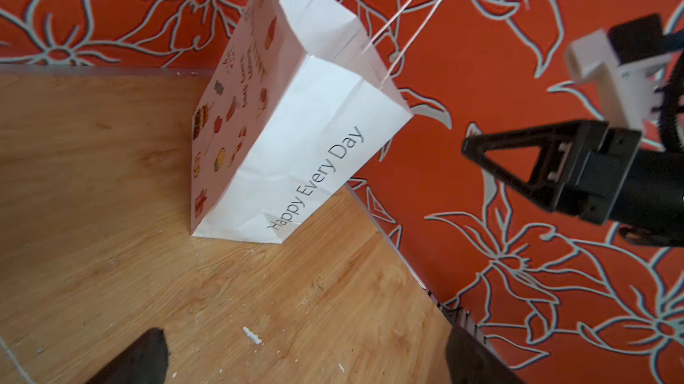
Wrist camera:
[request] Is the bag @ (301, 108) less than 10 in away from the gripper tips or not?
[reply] yes
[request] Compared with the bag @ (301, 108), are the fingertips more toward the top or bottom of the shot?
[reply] bottom
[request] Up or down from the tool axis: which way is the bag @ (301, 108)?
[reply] up
